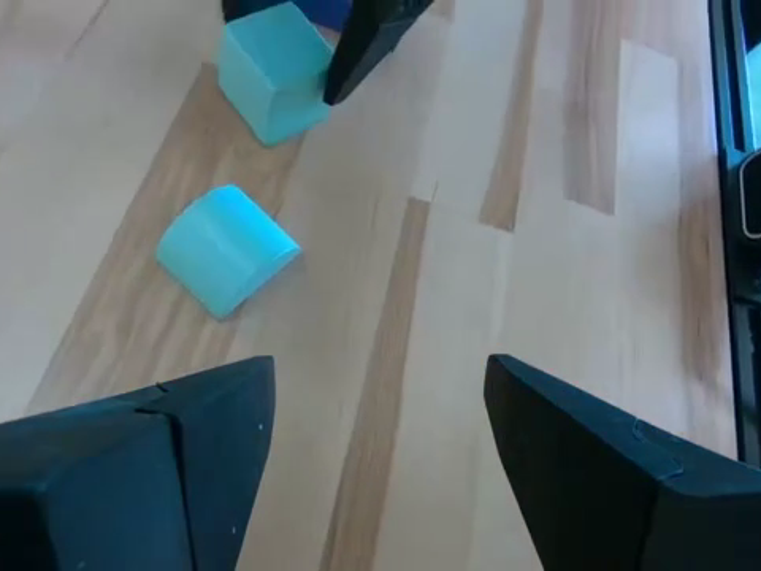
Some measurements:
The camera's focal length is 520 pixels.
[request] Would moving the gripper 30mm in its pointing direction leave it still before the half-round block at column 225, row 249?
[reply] yes
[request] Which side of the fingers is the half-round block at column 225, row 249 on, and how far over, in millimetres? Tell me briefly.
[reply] Probably 43mm to the left.
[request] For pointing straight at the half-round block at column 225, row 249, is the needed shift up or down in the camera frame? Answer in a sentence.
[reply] The answer is up.
